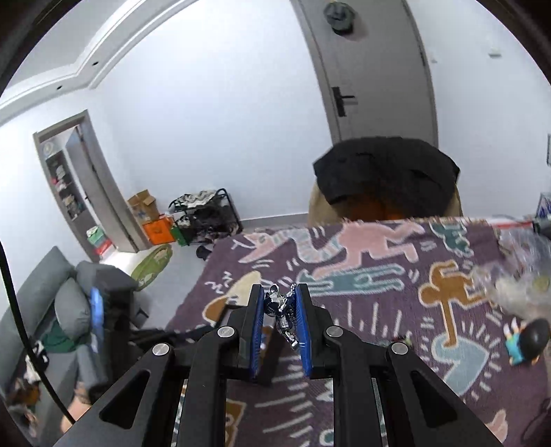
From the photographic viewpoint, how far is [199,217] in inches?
78.46

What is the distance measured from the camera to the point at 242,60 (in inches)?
51.44

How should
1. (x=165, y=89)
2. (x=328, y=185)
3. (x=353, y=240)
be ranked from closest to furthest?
(x=353, y=240) → (x=328, y=185) → (x=165, y=89)

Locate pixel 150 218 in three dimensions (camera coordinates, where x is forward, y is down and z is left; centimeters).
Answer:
(229.7, -8.5, 151.2)

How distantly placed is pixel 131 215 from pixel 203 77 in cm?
188.1

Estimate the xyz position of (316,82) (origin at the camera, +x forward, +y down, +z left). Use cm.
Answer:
(130.9, -104.2, -29.6)

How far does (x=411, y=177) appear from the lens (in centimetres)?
54.2

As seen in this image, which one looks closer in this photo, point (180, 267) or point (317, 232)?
point (317, 232)

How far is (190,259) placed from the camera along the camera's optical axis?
2.011 meters

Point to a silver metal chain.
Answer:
(283, 310)

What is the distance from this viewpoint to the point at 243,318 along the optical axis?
86 mm

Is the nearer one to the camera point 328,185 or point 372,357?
point 372,357

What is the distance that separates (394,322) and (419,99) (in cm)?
166.0

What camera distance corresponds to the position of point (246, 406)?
9.08 inches

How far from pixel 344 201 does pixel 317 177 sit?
119mm

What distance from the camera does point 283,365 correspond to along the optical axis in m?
0.282

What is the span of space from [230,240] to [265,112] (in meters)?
1.301

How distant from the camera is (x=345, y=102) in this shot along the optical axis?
52.61 inches
